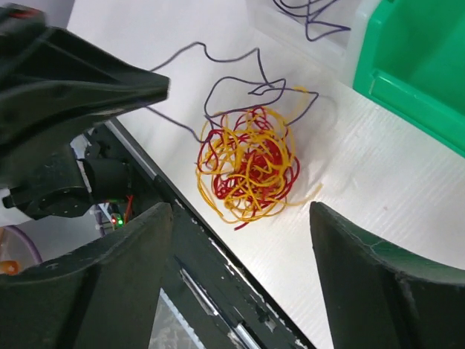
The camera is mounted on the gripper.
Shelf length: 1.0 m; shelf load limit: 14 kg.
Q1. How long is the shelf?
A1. 1.0 m

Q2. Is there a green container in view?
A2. Yes, there is a green container at the upper right.

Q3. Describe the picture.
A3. Black gripper fingers are over a white surface with a tangled pile of red, yellow and purple strands, near a green container.

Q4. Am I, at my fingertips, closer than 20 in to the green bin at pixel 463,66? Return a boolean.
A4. true

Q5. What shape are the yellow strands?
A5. Thin, curvy and tangled

